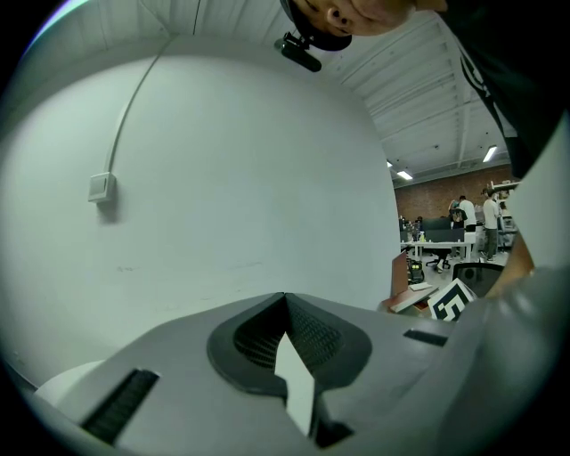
Is the spot at (257, 175) set back farther from the camera than the spot at (401, 162)? Yes or no?
no
Tell me the distance from the viewpoint to the spot at (262, 118). Measure in inches.
21 inches
Roughly how much farther back than the spot at (225, 108) is the spot at (305, 117)? Measure in inches.
8 inches
Is it the spot at (323, 162) or the spot at (368, 160) that's farther from the camera?
the spot at (368, 160)
Distance from the spot at (262, 118) to the spot at (257, 175)? Measure in inches.
12 inches
